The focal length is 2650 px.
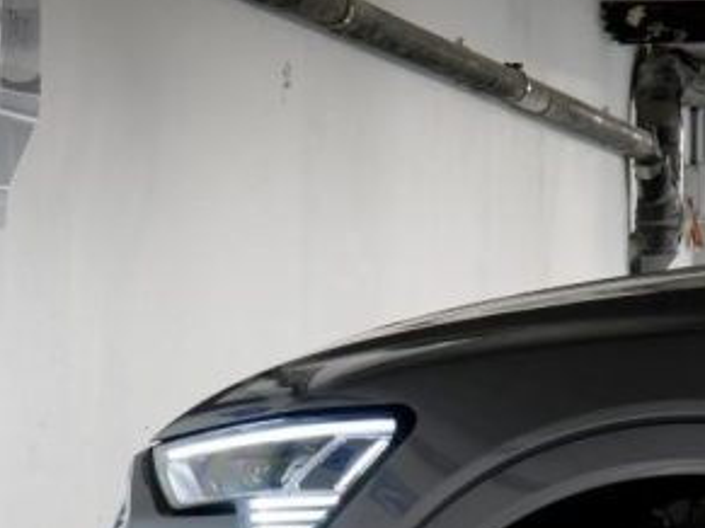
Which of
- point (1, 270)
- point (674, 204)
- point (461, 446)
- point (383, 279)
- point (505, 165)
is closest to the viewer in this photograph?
point (461, 446)

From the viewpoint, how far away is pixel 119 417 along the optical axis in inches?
295

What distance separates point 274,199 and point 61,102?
186 cm

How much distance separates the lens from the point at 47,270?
22.8ft

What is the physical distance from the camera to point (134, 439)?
7.59 m

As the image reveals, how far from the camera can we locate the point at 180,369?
314 inches

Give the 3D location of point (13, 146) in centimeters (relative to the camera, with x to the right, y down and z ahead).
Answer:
(-80, -28, 620)

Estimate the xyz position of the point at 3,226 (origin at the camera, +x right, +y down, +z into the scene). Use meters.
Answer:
(-0.85, -0.09, 6.45)

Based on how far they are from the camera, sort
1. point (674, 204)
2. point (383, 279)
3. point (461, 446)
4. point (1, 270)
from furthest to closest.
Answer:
point (674, 204), point (383, 279), point (1, 270), point (461, 446)

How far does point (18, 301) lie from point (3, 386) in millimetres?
224

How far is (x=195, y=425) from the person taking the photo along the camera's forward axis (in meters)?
3.69

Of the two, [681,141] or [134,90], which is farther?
[681,141]

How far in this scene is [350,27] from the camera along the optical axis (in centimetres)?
918

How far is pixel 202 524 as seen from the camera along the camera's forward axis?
359cm

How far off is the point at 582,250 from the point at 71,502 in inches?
275

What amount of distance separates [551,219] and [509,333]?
954 cm

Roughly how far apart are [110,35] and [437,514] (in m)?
4.11

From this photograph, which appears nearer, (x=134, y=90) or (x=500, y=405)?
(x=500, y=405)

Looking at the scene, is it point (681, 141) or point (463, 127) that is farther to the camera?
point (681, 141)

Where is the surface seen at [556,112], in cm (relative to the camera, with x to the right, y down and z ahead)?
(95, -71, 1252)

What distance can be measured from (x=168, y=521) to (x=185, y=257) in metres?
4.38

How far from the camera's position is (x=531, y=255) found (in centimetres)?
1268

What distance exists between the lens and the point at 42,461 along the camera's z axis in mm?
6986
